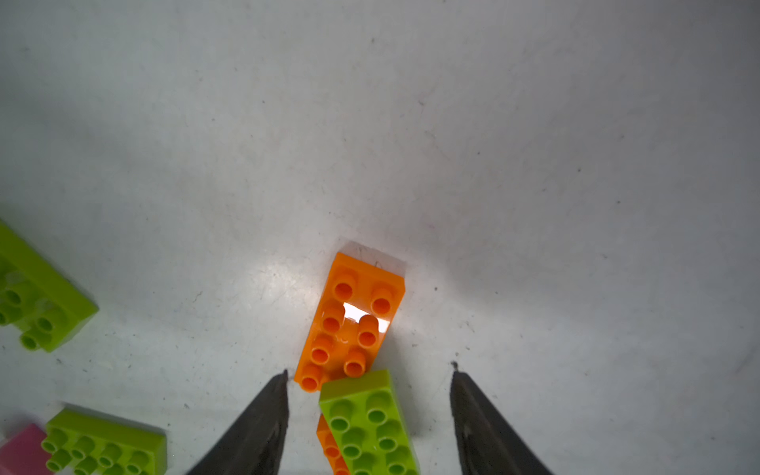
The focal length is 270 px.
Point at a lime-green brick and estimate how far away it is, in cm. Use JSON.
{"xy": [360, 406], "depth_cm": 11.4}
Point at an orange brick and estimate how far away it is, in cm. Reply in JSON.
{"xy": [362, 294], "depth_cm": 11.3}
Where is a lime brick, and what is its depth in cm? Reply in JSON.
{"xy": [91, 444], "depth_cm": 15.2}
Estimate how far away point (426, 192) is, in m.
0.106
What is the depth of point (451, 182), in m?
0.105
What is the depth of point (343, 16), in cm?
9.0
